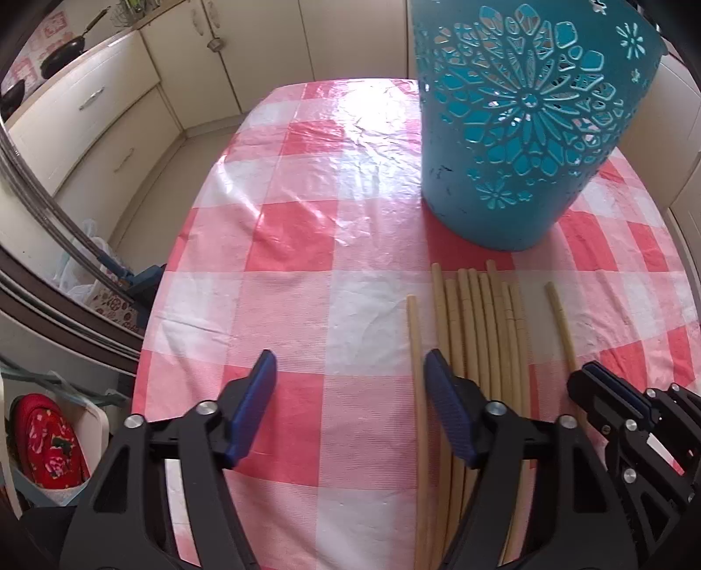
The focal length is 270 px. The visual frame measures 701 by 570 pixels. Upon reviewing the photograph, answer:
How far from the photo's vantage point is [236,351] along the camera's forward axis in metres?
0.132

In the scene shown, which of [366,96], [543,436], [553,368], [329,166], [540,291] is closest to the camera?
[543,436]

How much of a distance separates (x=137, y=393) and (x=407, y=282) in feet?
0.586

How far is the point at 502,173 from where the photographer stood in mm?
98

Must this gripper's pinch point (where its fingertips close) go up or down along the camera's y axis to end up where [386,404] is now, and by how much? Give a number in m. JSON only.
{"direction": "down", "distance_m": 0.020}

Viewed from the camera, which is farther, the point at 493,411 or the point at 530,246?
the point at 530,246

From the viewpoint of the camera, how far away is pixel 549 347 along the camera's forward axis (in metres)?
0.116

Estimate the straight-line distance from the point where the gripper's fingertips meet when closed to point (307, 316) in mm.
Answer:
29

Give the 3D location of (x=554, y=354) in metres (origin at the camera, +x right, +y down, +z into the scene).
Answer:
(0.114, 0.039, 0.113)

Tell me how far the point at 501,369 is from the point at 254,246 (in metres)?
0.159

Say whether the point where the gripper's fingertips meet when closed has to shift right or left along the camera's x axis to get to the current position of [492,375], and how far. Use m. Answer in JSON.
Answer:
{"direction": "right", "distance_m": 0.071}

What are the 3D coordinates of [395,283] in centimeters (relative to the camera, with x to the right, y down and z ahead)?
(2.5, 0.0, 14.3)

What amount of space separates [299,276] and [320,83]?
10.89 inches

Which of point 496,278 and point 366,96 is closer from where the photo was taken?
point 496,278

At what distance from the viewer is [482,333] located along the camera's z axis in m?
0.125

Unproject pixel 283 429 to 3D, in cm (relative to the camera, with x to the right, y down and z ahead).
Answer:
(-3.1, 6.8, 11.2)

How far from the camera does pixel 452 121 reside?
0.096 metres

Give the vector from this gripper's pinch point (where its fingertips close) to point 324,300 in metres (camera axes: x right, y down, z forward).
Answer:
(-0.012, -0.027, 0.012)

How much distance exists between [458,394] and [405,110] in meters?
0.258

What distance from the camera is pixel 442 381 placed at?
0.096m

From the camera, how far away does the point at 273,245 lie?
0.530 feet

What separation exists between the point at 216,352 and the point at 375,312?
89mm

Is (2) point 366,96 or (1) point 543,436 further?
(2) point 366,96

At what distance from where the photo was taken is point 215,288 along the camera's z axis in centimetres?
15.1

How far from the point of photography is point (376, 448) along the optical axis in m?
0.105

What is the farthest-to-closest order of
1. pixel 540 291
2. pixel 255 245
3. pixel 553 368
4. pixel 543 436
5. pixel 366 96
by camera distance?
pixel 366 96, pixel 255 245, pixel 540 291, pixel 553 368, pixel 543 436

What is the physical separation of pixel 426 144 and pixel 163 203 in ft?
3.694
